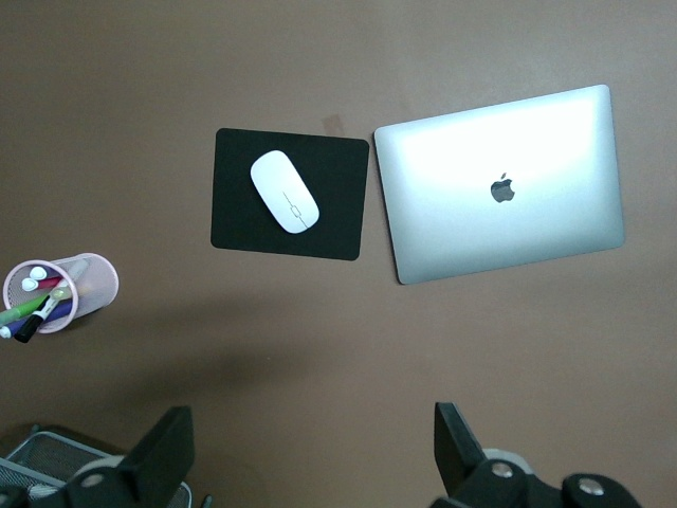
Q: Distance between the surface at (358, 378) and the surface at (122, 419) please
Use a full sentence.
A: A string stretched from the surface at (358, 378) to the surface at (122, 419) would measure 35.9 cm.
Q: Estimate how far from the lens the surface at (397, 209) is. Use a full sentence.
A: The image puts the surface at (397, 209) at a depth of 54.3 cm.
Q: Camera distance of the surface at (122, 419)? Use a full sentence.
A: From the viewpoint of this photo, the surface at (122, 419) is 60.7 cm away.
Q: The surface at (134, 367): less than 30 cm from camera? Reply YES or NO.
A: NO
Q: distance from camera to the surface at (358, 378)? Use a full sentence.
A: The surface at (358, 378) is at a depth of 58.5 cm.
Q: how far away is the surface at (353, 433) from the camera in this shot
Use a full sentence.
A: The surface at (353, 433) appears at a camera distance of 59.6 cm.
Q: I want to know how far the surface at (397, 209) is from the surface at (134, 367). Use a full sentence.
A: The surface at (134, 367) lies at a distance from the surface at (397, 209) of about 44.1 cm.
